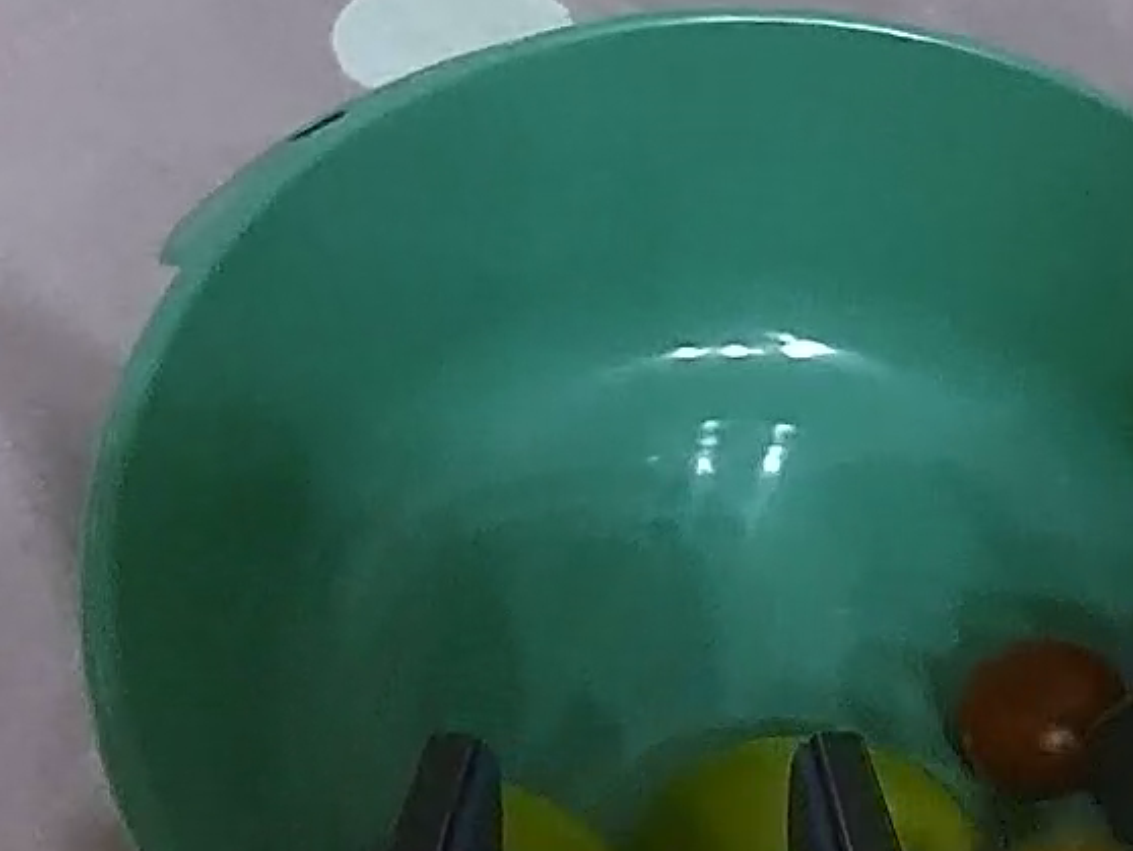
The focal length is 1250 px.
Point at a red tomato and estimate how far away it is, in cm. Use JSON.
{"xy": [1032, 703], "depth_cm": 20.1}
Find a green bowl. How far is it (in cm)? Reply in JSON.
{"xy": [616, 401], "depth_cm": 24.6}
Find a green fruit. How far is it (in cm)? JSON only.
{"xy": [717, 831], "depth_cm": 17.3}
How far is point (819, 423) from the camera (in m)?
0.253
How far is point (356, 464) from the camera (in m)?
0.216
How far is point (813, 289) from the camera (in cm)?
25.1
